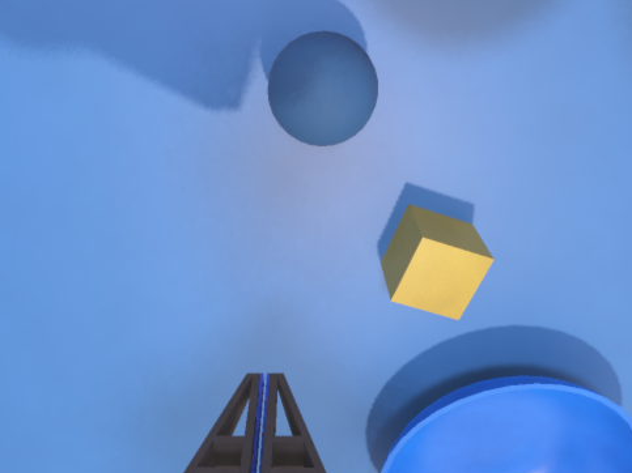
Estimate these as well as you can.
To reach the bowl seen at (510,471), how far do I go left or right, up or down, forward or back? Answer in centimetres. Answer in JSON. Count left and down and forward as positive.
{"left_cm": -13, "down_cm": 17, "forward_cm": 11}
What distance along the pointing axis separates the jaws from the cube? Answer in centimetres. Answer in JSON.
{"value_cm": 8}
Which of the ball and pixel (173,288) is closer to the fingertips of the robot arm? Answer in JSON.
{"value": "ball"}
